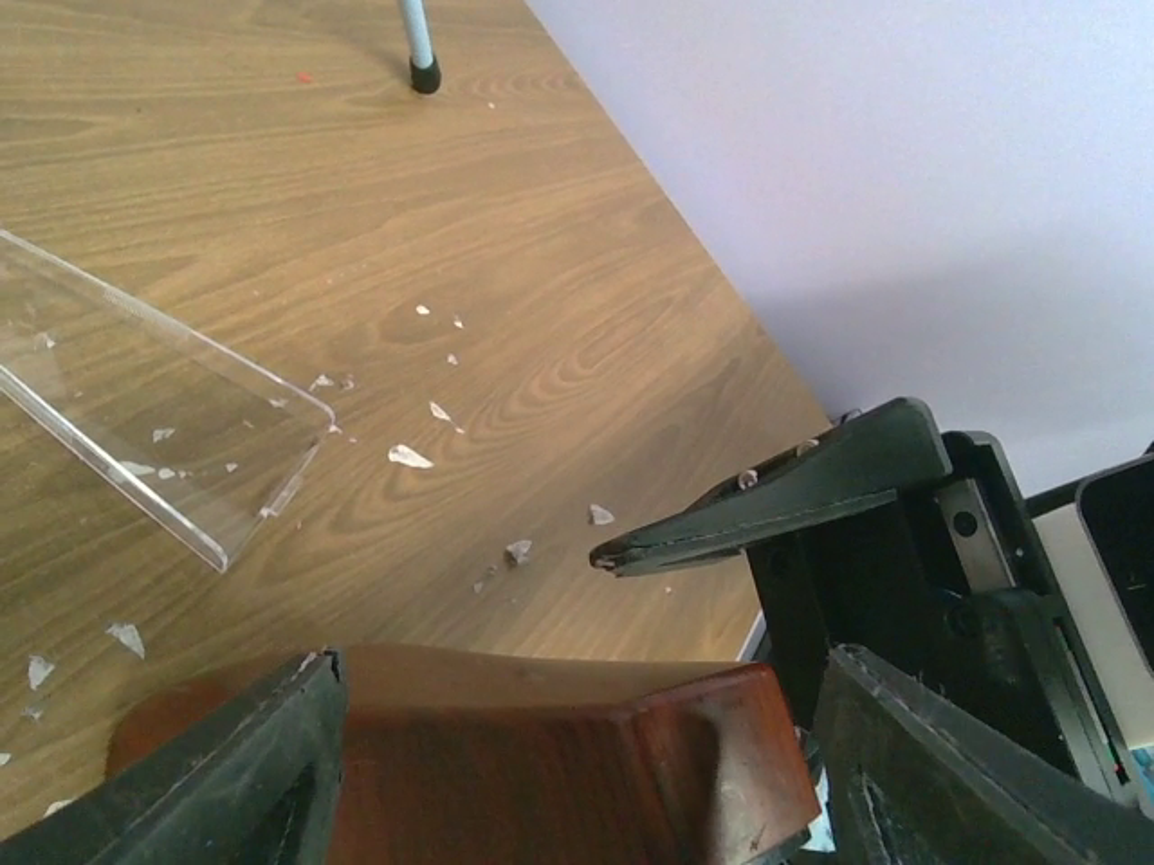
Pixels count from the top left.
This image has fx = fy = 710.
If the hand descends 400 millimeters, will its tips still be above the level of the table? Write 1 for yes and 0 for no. 0.
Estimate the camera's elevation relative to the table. Approx. 267 millimeters.
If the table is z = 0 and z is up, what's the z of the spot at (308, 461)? Approx. 0 millimeters.
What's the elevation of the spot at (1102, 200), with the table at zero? Approx. 255 millimeters.
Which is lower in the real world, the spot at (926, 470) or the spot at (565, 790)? The spot at (565, 790).
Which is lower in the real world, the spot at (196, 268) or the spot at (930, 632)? The spot at (196, 268).
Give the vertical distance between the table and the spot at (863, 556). Approx. 187 millimeters.
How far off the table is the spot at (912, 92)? Approx. 196 millimeters.
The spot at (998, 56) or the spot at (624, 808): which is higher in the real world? The spot at (998, 56).
